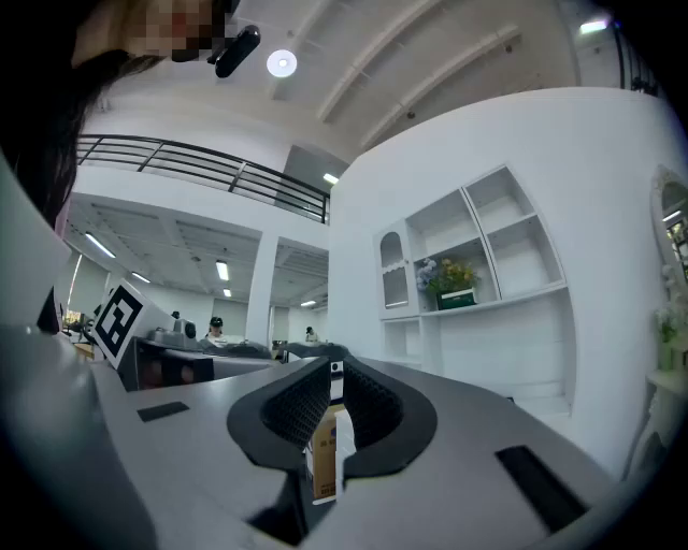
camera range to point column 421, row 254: 104 centimetres
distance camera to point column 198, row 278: 391 centimetres
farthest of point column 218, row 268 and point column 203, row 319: Point column 203, row 319
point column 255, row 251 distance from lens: 275 centimetres
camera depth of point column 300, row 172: 368 centimetres
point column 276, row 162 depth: 276 centimetres
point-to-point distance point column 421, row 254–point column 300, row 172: 394 centimetres
